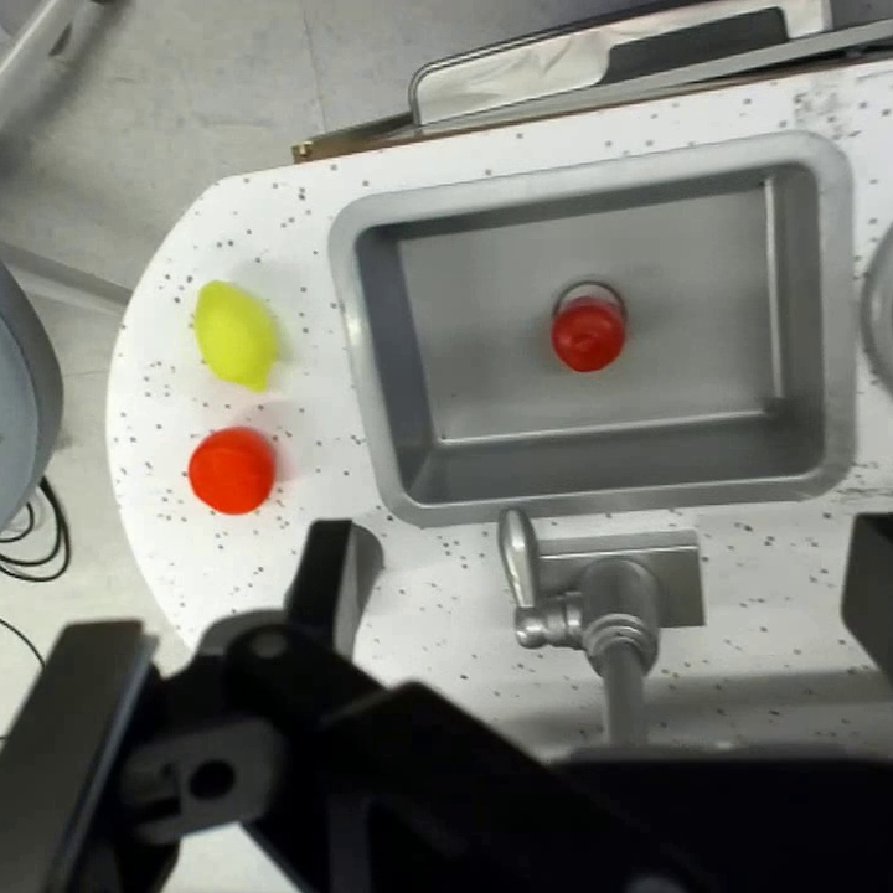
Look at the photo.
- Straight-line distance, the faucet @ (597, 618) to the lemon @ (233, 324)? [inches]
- 9.0 inches.
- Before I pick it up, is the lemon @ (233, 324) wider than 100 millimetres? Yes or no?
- No.
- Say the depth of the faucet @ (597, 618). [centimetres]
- 44.1 centimetres.
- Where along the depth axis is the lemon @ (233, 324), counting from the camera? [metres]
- 0.452 metres.
